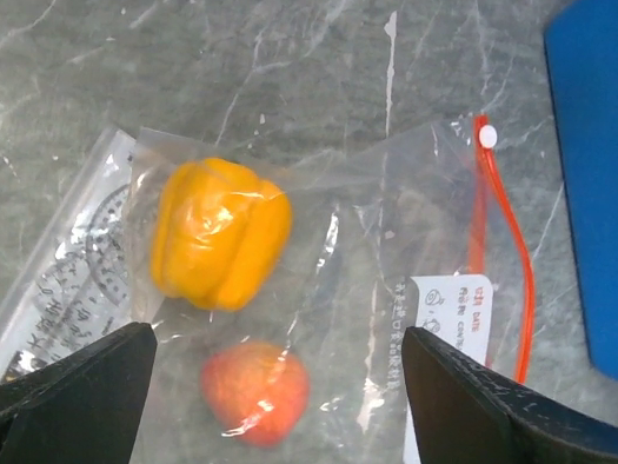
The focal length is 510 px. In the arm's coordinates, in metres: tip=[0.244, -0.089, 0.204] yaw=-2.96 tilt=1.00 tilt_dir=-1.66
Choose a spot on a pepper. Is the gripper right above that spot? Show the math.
Pepper: pixel (224, 210)
Where the gripper would land: (173, 313)
Offset right in the image ≈ 0.015 m
Offset up in the image ≈ 0.057 m
Image right, in the arm's axes = (cos(yaw), sin(yaw)) = (cos(-2.96), sin(-2.96)) = (-0.984, -0.181)
Image up, in the arm's axes = (-sin(yaw), cos(yaw)) = (0.181, -0.984)
Move = offset right × image right + offset up × image up = 0.015 × (-0.984, -0.181) + 0.057 × (0.181, -0.984) = (-0.004, -0.059) m
Target = tip + move = (0.244, -0.089) + (-0.004, -0.059) = (0.240, -0.148) m
Length of the move = √((-0.004)² + (-0.059)²) = 0.059 m
Lined up (within 0.02 m)? 0.059 ≥ 0.02, so no
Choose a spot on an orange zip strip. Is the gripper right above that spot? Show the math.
Orange zip strip: pixel (487, 178)
Where the gripper would land: (173, 313)
Offset right in the image ≈ 0.232 m
Offset up in the image ≈ 0.105 m
Image right, in the arm's axes = (cos(yaw), sin(yaw)) = (cos(-2.96), sin(-2.96)) = (-0.984, -0.181)
Image up, in the arm's axes = (-sin(yaw), cos(yaw)) = (0.181, -0.984)
Move = offset right × image right + offset up × image up = 0.232 × (-0.984, -0.181) + 0.105 × (0.181, -0.984) = (-0.209, -0.145) m
Target = tip + move = (0.244, -0.089) + (-0.209, -0.145) = (0.035, -0.234) m
Length of the move = √((-0.209)² + (-0.145)²) = 0.254 m
Lined up (within 0.02 m)? 0.254 ≥ 0.02, so no
